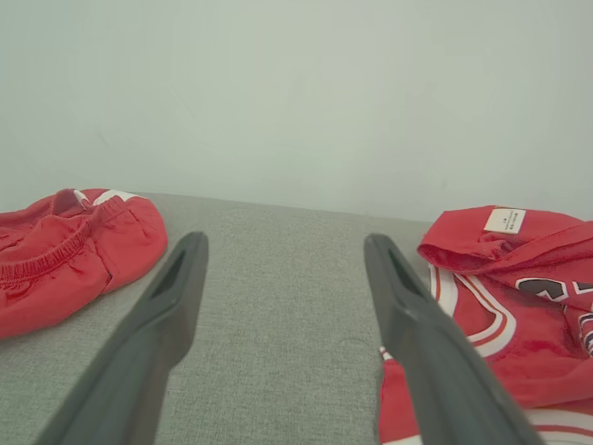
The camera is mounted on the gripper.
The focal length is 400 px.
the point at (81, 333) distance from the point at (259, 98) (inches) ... 17.5
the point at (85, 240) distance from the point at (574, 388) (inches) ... 14.5
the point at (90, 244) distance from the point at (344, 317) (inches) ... 8.8
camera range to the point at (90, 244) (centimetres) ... 33.0
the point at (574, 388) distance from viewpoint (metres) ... 0.240
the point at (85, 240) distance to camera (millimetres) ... 333
